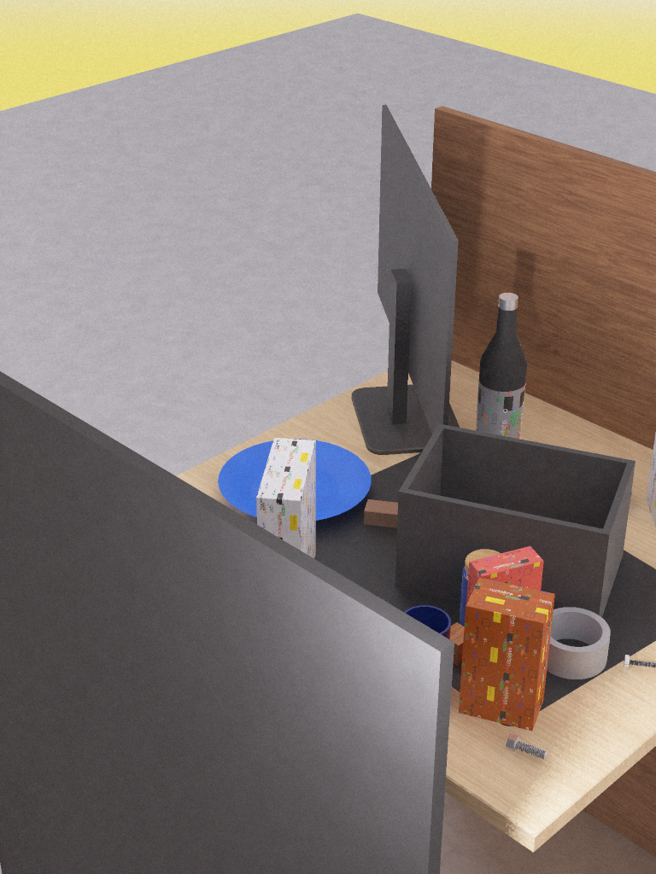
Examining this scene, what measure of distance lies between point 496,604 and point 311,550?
406 mm

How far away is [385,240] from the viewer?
2622 millimetres

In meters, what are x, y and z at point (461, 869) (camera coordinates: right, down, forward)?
(0.260, 0.843, 2.833)

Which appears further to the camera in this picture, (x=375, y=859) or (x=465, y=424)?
(x=465, y=424)

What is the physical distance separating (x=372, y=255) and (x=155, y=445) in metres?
1.473

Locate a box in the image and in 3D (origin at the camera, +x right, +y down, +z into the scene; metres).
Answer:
[506,653], at (0.225, 0.273, 1.837)

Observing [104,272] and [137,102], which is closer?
[104,272]

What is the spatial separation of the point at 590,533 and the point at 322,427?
0.685 metres

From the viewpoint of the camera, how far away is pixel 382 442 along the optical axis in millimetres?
2476

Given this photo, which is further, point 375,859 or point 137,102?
point 137,102

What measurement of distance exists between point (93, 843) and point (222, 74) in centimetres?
549.6

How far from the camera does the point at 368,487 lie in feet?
7.647

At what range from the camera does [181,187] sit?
19.195ft

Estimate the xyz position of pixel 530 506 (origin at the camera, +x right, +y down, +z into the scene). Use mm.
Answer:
(309, 106, 2222)

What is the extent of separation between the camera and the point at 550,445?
216.4cm

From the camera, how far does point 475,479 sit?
7.323 ft

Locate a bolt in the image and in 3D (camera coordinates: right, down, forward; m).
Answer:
(524,747), at (0.248, 0.394, 1.843)

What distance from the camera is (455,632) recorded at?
2.001 m

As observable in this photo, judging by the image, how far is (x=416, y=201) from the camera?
2.310 m
